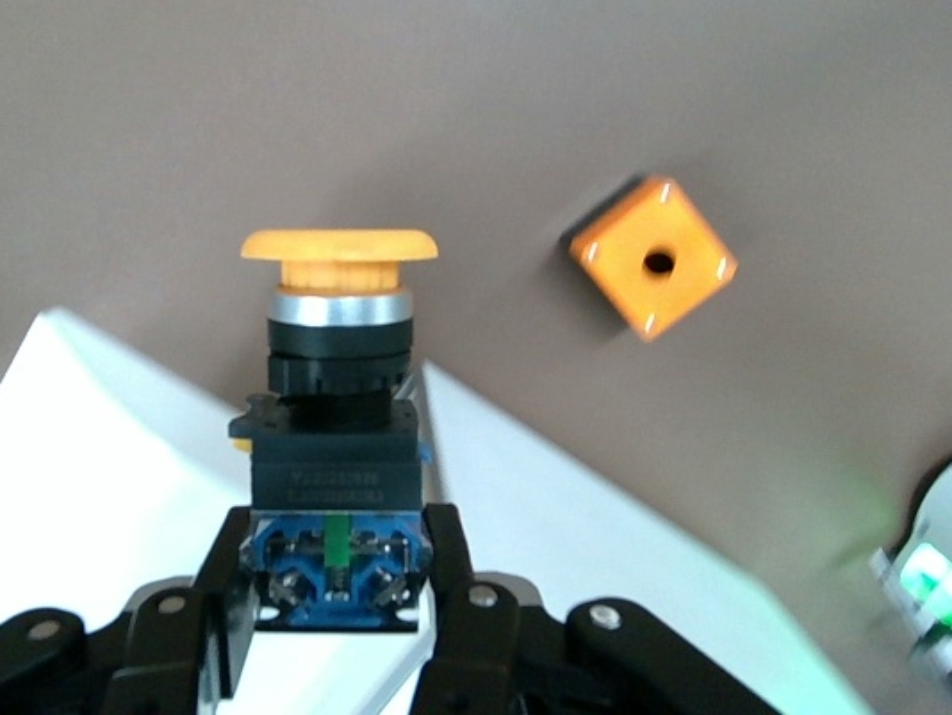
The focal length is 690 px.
| the yellow button seen at (651, 250) aperture needed (centimetres) | 7.8 |
| the wide yellow cap seen at (321, 261)/the yellow button seen at (651, 250) closer to camera | wide yellow cap |
